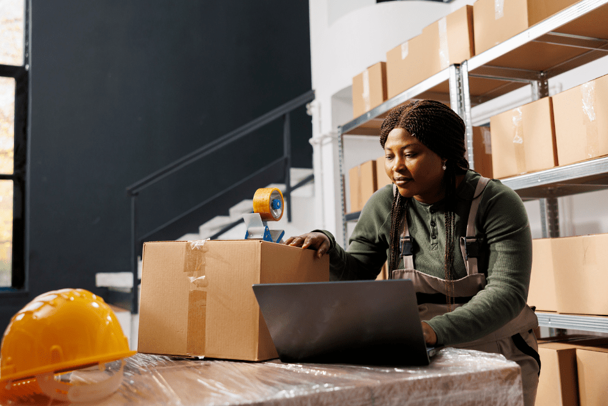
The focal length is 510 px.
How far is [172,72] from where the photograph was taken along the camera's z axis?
4.88m

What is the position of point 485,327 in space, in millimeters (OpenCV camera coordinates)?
(325, 223, 906)

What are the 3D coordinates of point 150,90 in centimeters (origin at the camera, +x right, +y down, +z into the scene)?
(-145, -106, 476)

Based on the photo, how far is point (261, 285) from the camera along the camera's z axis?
0.72 metres

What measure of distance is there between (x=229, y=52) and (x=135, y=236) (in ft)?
7.87

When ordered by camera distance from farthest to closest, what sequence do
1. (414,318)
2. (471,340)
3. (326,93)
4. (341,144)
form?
(326,93)
(341,144)
(471,340)
(414,318)

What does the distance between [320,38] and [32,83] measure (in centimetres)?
247

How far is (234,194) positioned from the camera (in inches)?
173

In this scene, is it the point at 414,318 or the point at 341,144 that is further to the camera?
the point at 341,144

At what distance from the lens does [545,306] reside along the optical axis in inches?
71.4

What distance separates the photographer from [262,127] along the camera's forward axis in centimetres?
525

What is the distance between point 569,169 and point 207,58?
4.03 m

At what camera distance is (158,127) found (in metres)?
4.75

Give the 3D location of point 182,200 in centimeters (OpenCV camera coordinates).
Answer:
(-115, -2, 480)

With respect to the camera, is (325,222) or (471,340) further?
(325,222)

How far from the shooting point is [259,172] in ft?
14.7

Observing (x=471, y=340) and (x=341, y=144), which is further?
(x=341, y=144)

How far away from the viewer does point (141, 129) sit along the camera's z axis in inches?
184

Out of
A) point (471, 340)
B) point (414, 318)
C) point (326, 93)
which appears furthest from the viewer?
point (326, 93)

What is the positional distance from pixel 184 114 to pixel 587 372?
4.10 m

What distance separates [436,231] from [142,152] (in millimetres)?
3975

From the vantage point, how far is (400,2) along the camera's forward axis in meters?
3.47

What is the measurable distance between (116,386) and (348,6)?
3875 millimetres
